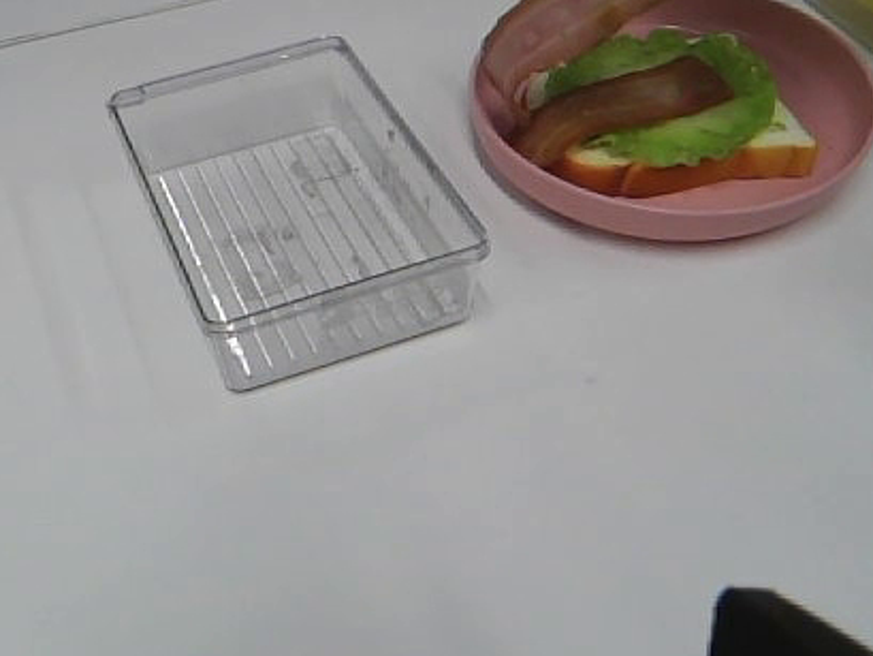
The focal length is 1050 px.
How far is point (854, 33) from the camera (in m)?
0.633
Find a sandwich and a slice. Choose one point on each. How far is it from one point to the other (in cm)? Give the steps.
Sandwich: pixel (669, 110), depth: about 54.2 cm
Slice: pixel (782, 150), depth: about 53.2 cm
Difference across the image: about 5.8 cm
Depth difference = 54.2 - 53.2 = 1.0 cm
Total distance = sqrt(difference across the image^2 + depth difference^2) = sqrt(5.8^2 + 1.0^2) = 5.9 cm
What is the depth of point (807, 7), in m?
0.660
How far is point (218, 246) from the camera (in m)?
0.542
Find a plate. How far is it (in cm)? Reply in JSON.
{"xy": [824, 77], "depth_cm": 57.4}
